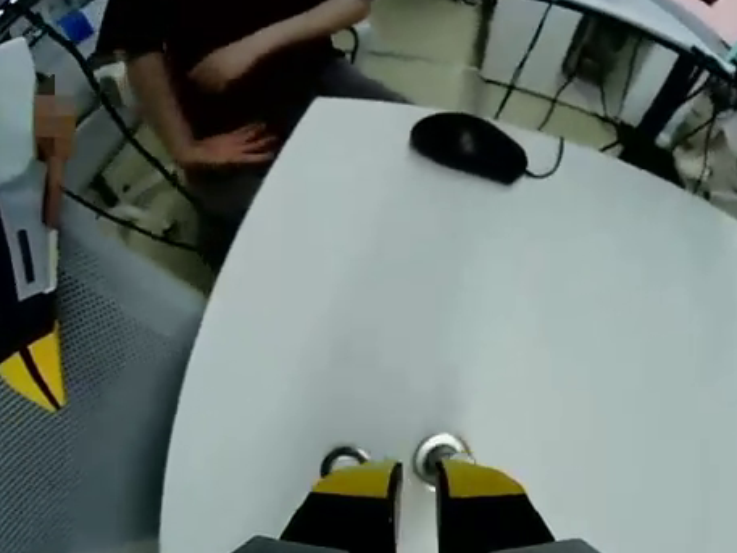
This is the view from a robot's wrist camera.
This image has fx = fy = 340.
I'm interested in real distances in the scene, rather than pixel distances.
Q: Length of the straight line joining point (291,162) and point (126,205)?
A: around 163.3 centimeters
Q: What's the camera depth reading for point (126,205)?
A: around 142.0 centimeters
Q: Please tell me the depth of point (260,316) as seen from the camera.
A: around 24.9 centimeters
